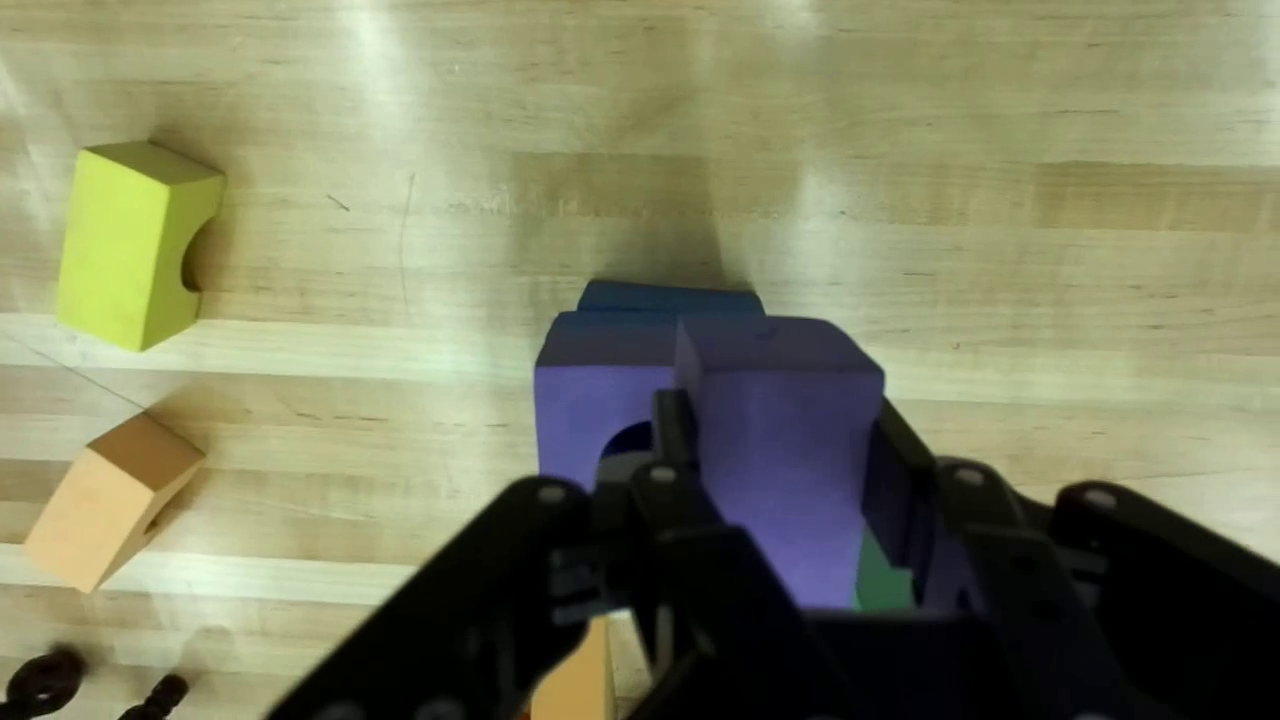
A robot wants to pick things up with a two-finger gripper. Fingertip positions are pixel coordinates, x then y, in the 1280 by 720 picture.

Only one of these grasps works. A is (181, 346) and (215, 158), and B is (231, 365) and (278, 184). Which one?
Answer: A

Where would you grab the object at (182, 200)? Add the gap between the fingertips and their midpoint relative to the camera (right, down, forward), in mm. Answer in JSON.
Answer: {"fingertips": [[159, 135], [175, 339]], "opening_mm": 90, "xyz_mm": [-203, -50, 315]}

